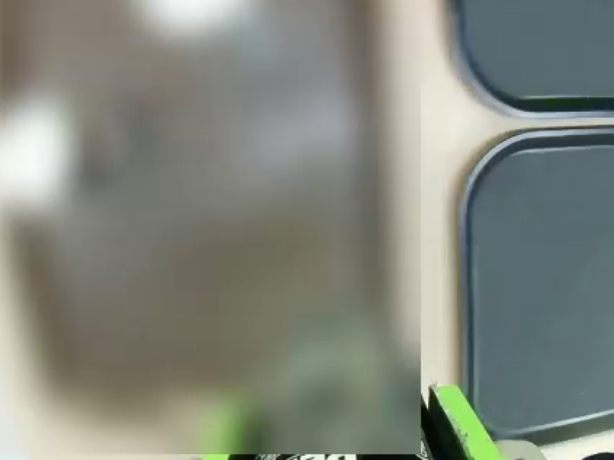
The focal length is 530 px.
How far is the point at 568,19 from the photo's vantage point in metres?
0.33

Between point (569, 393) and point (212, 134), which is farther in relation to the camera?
point (569, 393)

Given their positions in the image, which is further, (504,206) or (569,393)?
(569,393)

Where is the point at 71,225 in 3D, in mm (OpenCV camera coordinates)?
(-179, -5, 373)

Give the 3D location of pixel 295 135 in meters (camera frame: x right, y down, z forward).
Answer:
(-0.008, -0.064, 0.352)

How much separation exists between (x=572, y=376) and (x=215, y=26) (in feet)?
1.28

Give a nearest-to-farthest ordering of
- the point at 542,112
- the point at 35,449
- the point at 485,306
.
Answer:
1. the point at 542,112
2. the point at 485,306
3. the point at 35,449

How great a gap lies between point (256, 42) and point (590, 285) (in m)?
0.31

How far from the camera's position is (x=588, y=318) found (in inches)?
14.90

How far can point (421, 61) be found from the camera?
33.9 cm

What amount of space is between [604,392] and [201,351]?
13.58 inches

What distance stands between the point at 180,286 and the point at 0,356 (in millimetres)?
195

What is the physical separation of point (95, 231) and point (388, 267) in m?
0.22

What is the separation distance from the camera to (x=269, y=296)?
380mm

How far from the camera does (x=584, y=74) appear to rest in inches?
13.14

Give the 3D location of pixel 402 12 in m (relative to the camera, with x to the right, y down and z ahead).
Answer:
(0.063, -0.148, 0.332)

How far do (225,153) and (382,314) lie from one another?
0.16 m

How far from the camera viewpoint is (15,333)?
39.9 centimetres

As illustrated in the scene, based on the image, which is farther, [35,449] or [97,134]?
[35,449]

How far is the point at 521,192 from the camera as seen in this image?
1.171ft

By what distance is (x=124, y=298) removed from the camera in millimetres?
385

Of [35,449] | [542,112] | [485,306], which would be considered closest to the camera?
[542,112]

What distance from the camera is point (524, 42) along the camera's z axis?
1.086 feet
